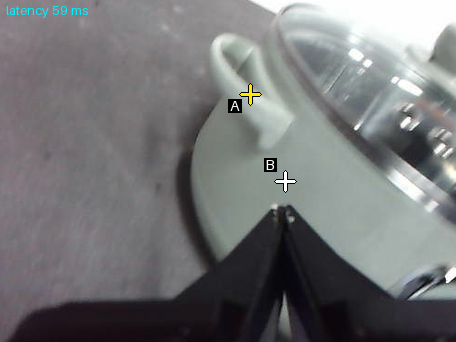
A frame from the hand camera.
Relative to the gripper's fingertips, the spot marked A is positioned 1.6 centimetres left, 1.8 centimetres up and 8.8 centimetres forward.
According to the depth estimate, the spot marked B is 22.5 centimetres from the camera.
